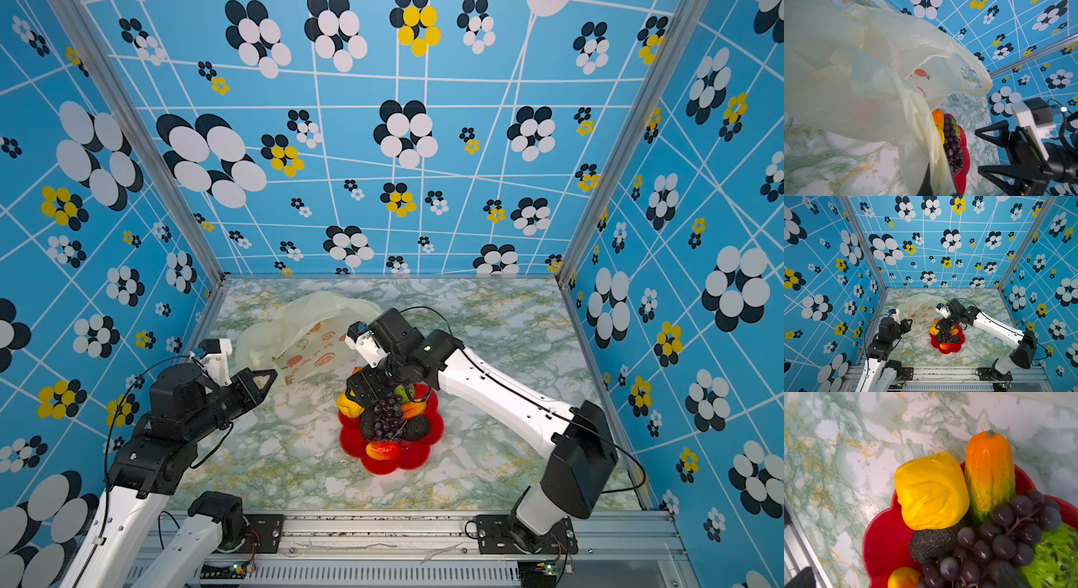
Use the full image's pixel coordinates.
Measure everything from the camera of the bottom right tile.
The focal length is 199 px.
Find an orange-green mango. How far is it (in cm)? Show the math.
Position in the image: (988, 474)
Endpoints: (982, 432), (996, 506)
Size in the image = sqrt((996 - 982)**2 + (506 - 432)**2) = 75 px
Actual size ~ 6.6 cm
Distance = focal length * actual size / size in the image = 199 * 6.6 / 75 = 17.5 cm
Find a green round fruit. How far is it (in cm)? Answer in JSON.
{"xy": [1058, 564], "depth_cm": 16.6}
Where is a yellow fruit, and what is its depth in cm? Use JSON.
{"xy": [932, 490], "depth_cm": 17.8}
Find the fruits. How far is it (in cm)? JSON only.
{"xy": [975, 536], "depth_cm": 18.7}
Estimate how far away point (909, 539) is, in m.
0.249
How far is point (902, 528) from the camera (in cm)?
26.5
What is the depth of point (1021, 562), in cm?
16.7
